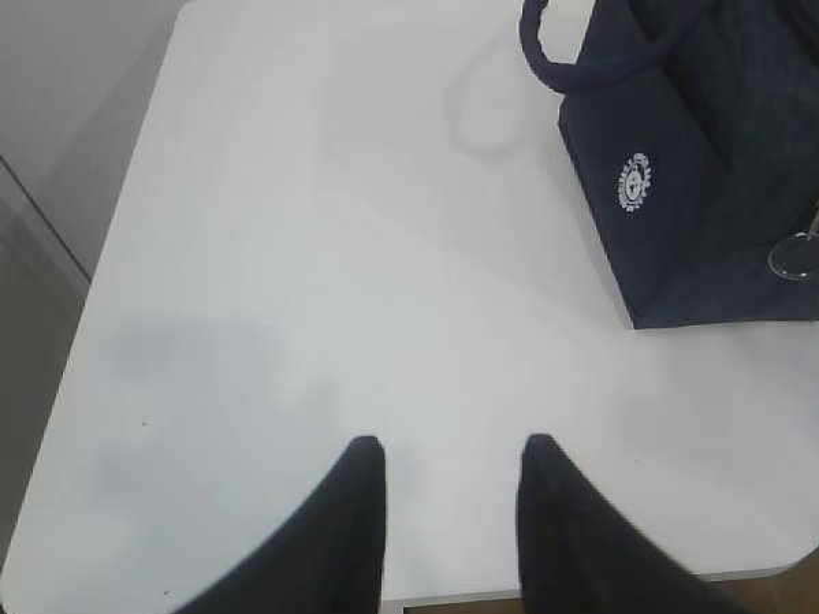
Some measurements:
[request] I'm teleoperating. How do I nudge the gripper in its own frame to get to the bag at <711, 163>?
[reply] I can touch the bag at <711, 163> with my fingertips by moving 12.7 cm to the right, 2.0 cm up and 22.6 cm forward.
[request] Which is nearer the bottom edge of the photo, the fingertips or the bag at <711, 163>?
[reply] The fingertips are closer to the bottom edge than the bag at <711, 163>.
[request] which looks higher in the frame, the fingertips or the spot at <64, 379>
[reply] In the frame, the spot at <64, 379> appears higher than the fingertips.
